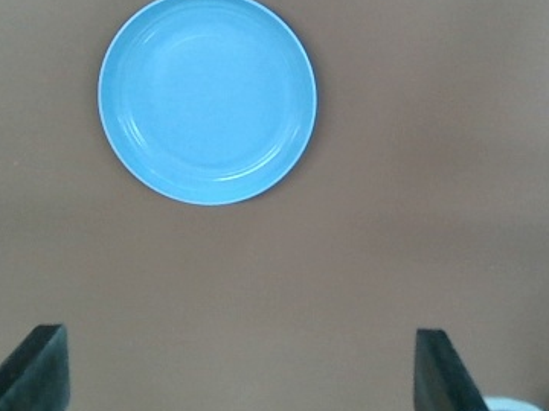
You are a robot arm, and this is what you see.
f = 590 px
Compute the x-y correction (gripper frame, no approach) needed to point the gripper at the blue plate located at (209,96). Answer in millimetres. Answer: left by 57 millimetres, then up by 44 millimetres
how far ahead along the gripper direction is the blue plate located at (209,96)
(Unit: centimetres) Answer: 40.1 centimetres
